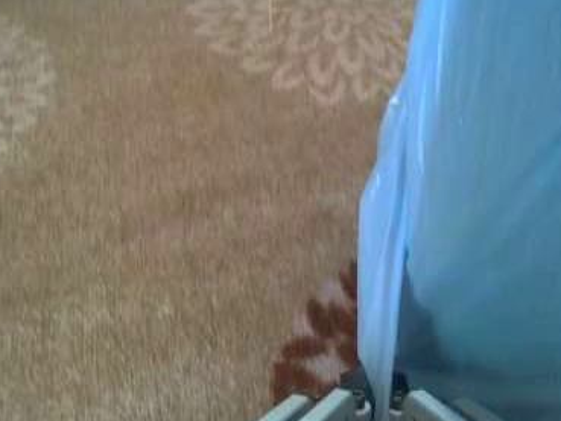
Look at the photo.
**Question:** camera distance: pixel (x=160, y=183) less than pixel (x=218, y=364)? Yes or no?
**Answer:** No.

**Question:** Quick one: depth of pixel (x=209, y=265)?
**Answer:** 42.1 cm.

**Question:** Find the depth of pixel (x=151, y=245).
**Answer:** 43.2 cm.

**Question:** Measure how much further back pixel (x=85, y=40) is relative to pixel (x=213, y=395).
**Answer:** 28.0 cm.

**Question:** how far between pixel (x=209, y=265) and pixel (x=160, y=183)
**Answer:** 9.5 cm.

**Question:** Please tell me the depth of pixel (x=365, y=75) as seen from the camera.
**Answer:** 60.9 cm.

